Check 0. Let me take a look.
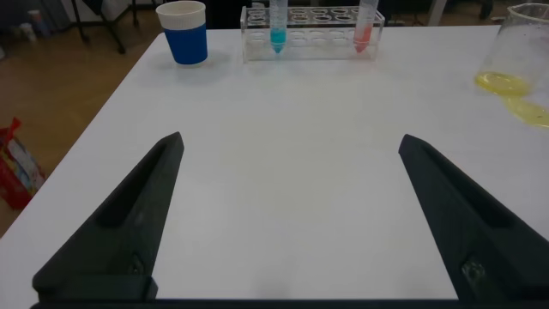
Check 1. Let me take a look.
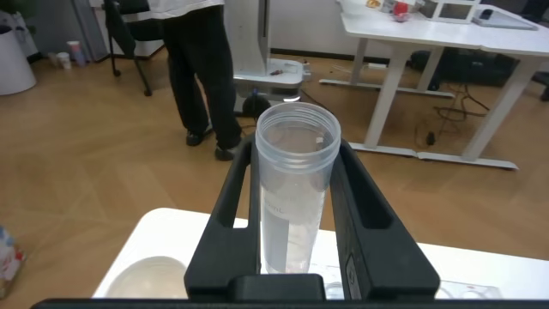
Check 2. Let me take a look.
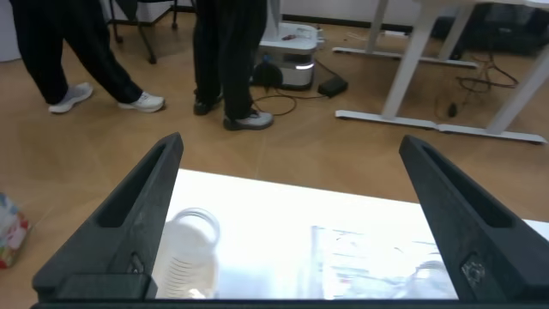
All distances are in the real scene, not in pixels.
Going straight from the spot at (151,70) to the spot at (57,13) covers 77.5 centimeters.
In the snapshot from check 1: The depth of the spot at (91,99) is 209.7 centimeters.
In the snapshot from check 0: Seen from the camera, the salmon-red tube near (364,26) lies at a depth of 45.9 centimeters.
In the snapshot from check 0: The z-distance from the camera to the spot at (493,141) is 33.8 centimeters.
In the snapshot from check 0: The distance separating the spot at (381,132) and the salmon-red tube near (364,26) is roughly 21.5 centimeters.
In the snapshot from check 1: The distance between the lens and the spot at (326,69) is 280.5 centimeters.
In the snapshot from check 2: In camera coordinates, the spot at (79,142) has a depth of 142.5 centimeters.
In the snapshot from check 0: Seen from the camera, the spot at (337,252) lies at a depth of 23.8 centimeters.
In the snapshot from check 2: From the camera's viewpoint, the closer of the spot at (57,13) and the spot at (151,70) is the spot at (57,13).
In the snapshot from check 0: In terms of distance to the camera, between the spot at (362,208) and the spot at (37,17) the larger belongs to the spot at (37,17).
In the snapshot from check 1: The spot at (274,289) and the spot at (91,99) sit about 248.0 centimeters from each other.
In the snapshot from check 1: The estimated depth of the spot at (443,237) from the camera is 126.7 centimeters.
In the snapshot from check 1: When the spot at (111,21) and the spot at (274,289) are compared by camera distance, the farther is the spot at (111,21).
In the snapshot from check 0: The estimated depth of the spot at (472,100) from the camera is 40.1 centimeters.
